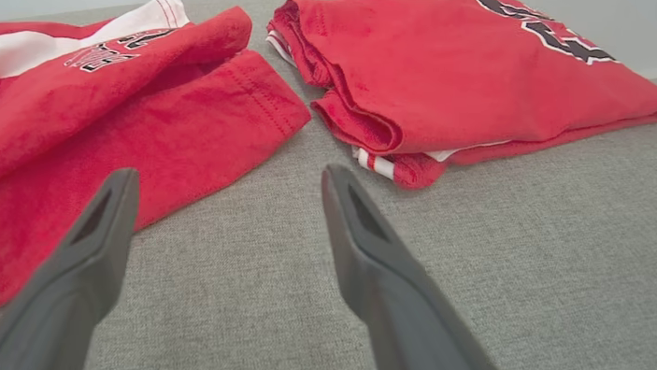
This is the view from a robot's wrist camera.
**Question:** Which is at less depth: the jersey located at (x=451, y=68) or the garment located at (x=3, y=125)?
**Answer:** the garment

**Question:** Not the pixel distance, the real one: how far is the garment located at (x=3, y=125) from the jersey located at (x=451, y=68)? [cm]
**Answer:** 23.5 cm

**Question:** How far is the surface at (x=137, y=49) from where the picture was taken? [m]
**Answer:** 0.226 m

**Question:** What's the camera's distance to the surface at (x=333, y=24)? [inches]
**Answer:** 11.7 in

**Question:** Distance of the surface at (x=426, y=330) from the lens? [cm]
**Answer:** 7.4 cm

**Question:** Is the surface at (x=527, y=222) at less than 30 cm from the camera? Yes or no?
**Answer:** yes

